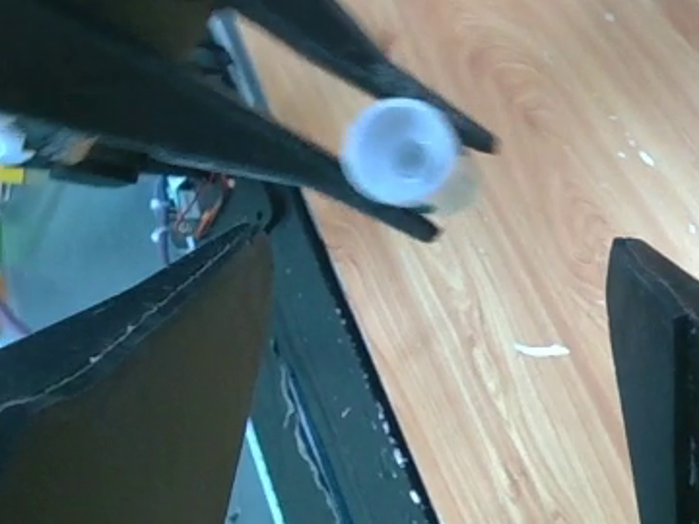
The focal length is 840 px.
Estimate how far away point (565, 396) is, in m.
0.39
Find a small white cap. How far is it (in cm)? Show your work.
Location: (400, 148)
Edge pixels: (346, 133), (454, 170)
Apparent size = √((454 - 346)² + (170 - 133)²) = 114 px
Physical size ≈ 2.1 cm
Distance from the camera = focal length × physical size / apparent size = 840 × 2.1 / 114 = 15.5 cm
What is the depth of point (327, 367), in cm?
51.2
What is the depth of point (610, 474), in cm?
36.6
